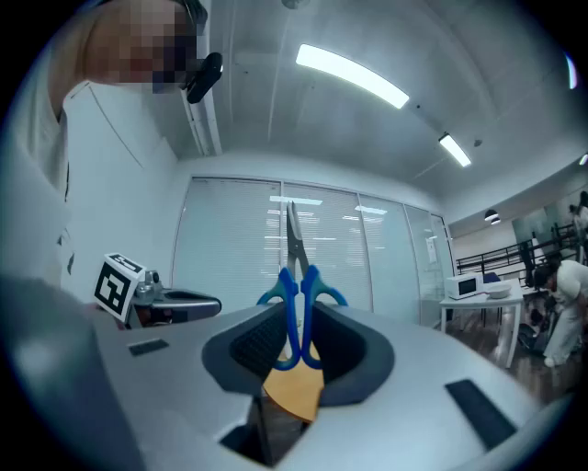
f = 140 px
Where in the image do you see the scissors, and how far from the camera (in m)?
(287, 295), 0.1 metres
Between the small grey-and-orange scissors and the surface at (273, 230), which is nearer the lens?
small grey-and-orange scissors not found
